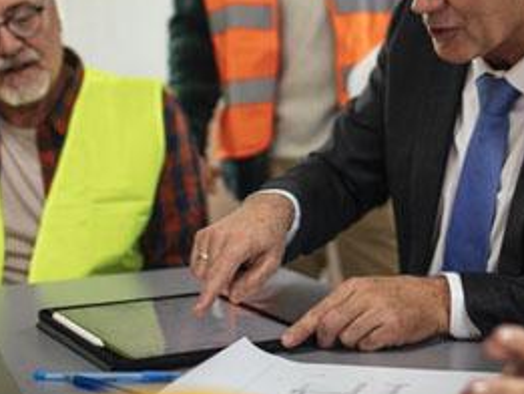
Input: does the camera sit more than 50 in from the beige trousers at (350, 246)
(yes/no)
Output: yes
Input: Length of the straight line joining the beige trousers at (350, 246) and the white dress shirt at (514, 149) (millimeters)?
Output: 1079 mm
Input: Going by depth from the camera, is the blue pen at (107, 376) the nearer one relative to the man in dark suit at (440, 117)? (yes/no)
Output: yes
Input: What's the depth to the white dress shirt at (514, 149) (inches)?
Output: 70.1 in
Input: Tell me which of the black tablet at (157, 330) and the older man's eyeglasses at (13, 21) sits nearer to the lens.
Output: the black tablet
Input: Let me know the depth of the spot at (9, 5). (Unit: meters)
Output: 2.243 m
